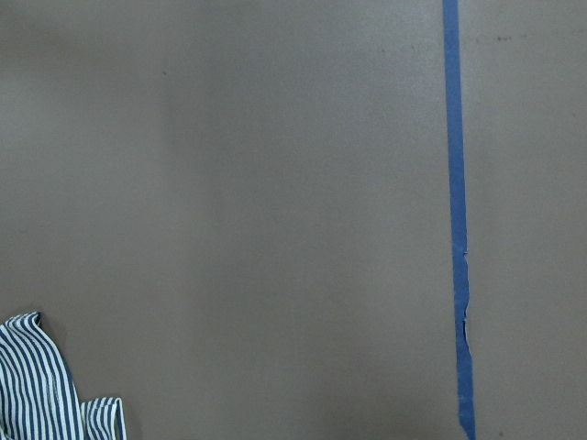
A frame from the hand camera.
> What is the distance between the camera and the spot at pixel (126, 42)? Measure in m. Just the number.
0.340
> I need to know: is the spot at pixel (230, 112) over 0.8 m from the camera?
nope
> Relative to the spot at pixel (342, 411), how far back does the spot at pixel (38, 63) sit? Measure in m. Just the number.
0.054
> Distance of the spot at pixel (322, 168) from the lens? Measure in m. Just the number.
0.310
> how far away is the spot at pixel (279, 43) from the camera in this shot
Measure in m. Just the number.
0.320
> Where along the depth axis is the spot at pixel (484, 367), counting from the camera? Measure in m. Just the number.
0.284
